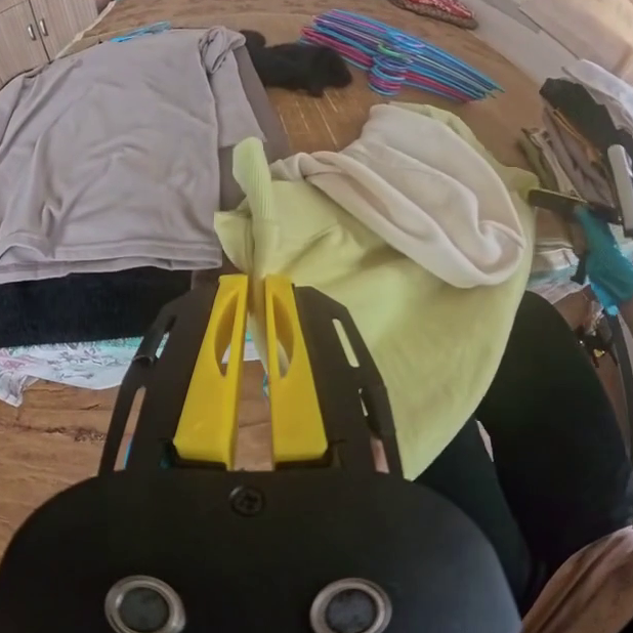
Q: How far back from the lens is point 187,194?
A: 259 millimetres
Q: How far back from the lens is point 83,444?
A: 645 millimetres
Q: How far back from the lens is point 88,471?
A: 624 millimetres
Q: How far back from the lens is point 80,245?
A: 229 millimetres
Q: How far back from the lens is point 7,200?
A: 209 millimetres
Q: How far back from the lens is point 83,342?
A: 251 millimetres
